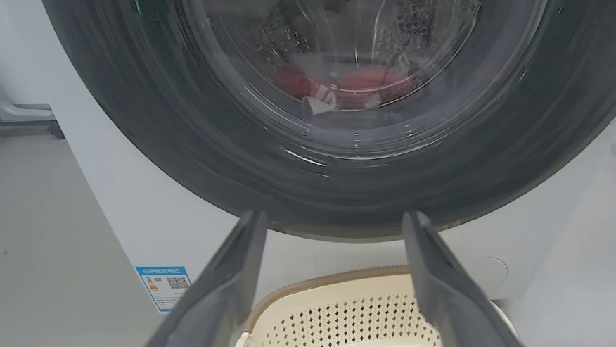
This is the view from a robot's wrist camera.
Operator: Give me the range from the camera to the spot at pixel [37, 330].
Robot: 0.537 metres.
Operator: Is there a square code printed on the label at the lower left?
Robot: Yes, the label has a square QR-style code on it.
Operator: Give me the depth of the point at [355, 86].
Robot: 0.395 metres.
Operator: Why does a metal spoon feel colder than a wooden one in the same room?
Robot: Metal conducts heat away from your hand faster than wood does.
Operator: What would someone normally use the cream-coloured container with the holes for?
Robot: A basket like that is normally used for holding or carrying things such as laundry.
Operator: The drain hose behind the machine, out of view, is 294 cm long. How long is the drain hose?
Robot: 294 cm
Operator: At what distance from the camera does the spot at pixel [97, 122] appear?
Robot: 0.328 metres.
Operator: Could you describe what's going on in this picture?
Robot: A gripper with two grey fingers is pointed at the front of a white appliance with a big, round, dark-rimmed glass door. Something red and white can be seen behind the wet-looking glass. A cream basket full of small holes sits below, and a blue-and-white label is stuck on the machine at the lower left.
